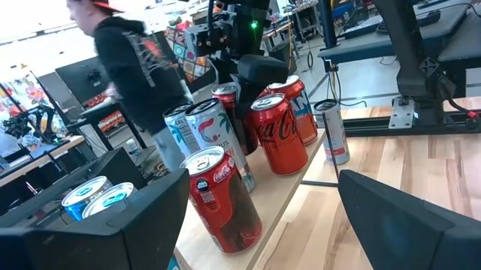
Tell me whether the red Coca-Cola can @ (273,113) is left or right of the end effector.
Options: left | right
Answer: right
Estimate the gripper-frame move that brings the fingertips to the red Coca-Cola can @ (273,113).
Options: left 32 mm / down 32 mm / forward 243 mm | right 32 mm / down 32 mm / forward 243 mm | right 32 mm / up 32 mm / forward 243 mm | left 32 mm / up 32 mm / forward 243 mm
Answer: right 32 mm / down 32 mm / forward 243 mm
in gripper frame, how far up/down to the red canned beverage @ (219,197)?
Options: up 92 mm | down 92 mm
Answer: down 92 mm
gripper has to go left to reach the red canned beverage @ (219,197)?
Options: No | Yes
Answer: Yes
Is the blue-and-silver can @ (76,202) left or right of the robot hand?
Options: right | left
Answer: left
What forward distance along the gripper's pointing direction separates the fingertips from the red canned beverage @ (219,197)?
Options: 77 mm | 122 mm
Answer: 122 mm
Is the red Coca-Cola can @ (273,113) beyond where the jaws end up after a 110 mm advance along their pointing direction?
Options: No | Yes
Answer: Yes
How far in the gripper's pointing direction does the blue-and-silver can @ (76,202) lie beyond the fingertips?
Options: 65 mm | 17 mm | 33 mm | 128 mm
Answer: 128 mm
